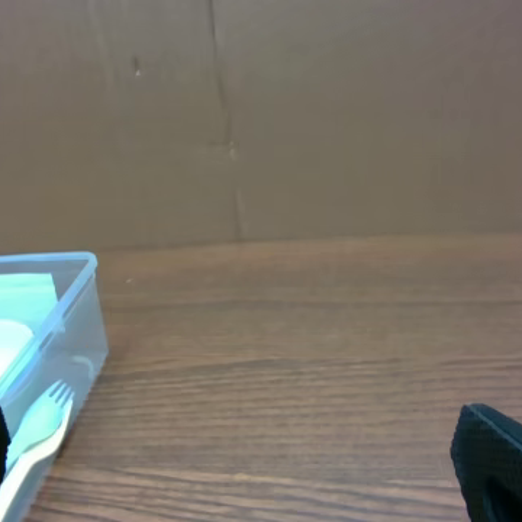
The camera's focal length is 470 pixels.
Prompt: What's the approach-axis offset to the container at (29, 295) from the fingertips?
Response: approximately 31.1 centimeters

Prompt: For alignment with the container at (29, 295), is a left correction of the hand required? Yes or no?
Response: yes

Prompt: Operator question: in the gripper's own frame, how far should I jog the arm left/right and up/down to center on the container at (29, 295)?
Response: left by 18.3 centimeters; down by 14.1 centimeters

